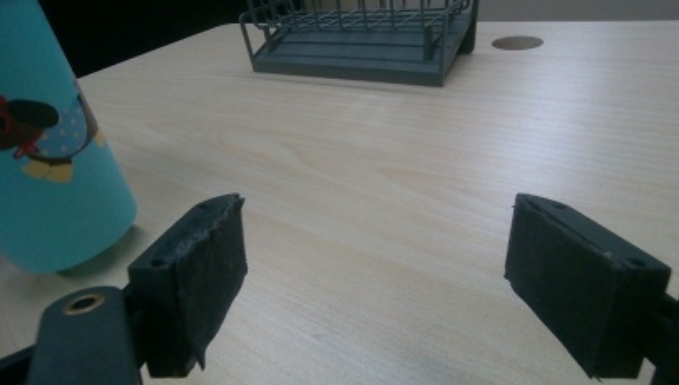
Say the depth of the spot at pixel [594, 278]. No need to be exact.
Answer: 0.07 m.
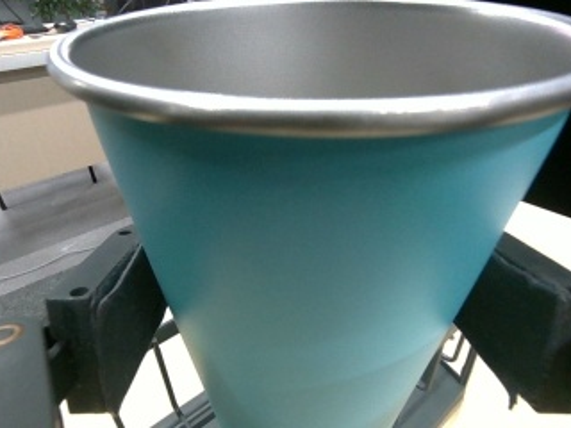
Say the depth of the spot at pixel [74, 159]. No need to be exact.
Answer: 1.32 m.
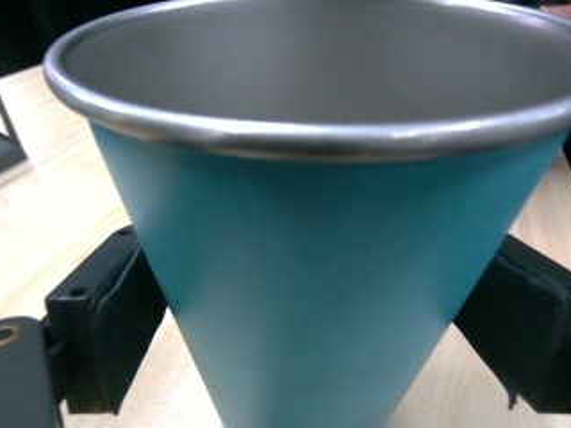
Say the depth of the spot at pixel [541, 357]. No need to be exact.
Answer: 0.07 m.
